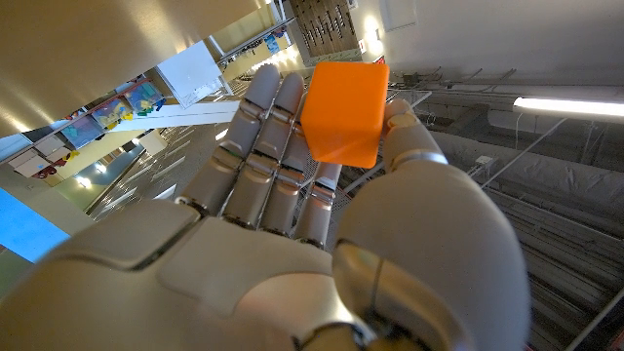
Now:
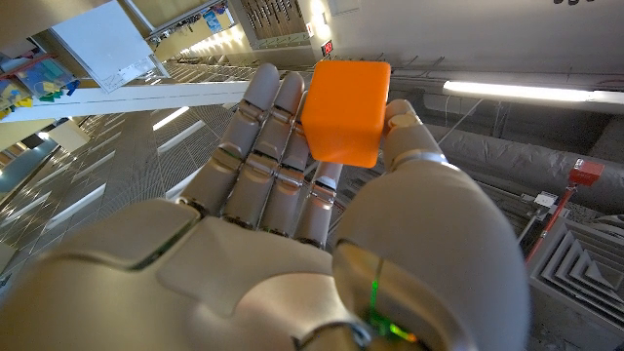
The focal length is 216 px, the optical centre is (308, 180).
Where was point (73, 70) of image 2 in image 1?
[162, 90]
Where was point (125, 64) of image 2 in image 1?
[199, 85]
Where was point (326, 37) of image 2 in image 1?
[378, 53]
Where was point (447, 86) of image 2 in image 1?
[518, 102]
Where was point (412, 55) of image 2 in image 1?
[476, 68]
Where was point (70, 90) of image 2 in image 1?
[158, 106]
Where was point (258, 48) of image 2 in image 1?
[311, 65]
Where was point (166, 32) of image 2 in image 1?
[233, 56]
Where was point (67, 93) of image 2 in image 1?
[156, 109]
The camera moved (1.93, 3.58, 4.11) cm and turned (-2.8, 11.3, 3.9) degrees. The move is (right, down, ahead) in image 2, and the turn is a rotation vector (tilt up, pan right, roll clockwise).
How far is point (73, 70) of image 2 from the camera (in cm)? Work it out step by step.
Same point in image 1: (162, 90)
Lens distortion: small, but non-square pixels can throw off triangulation
Estimated depth ≈ 344.7 cm
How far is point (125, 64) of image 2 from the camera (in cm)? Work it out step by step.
Same point in image 1: (199, 85)
Lens distortion: small, but non-square pixels can throw off triangulation
Estimated depth ≈ 348.4 cm
